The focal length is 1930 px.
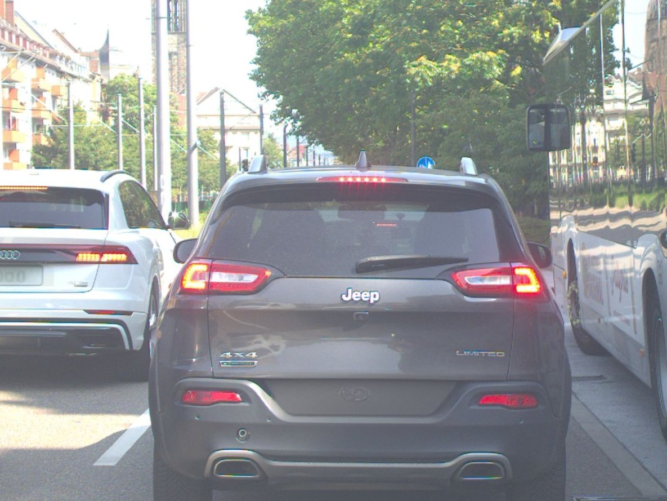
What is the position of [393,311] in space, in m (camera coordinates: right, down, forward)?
(0.24, 0.25, 7.82)

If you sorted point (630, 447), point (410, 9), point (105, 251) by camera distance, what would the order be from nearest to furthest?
point (630, 447)
point (105, 251)
point (410, 9)

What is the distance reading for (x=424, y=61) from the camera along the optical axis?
66415mm

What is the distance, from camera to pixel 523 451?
783cm

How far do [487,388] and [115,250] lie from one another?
7.04 metres

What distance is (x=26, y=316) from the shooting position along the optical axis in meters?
14.3

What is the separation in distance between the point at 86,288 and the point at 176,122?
3255 cm

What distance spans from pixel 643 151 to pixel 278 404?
71.8 inches

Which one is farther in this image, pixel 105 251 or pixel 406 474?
pixel 105 251

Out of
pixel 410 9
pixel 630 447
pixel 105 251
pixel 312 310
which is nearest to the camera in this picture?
pixel 312 310

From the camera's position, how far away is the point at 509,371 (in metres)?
7.88

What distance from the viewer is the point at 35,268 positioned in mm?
14223

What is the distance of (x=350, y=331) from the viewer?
25.6 ft

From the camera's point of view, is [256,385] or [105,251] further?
[105,251]

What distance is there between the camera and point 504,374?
787 cm

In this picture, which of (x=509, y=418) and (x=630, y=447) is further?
(x=630, y=447)

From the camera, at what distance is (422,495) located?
319 inches

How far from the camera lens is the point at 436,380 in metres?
7.84

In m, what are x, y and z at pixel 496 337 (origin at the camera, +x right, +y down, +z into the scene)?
(0.66, 0.35, 7.87)

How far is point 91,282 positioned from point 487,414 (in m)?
6.97

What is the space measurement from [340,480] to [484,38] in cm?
5913

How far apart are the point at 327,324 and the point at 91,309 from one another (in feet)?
21.9

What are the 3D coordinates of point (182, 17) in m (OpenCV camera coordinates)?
(-3.64, -5.57, 46.59)
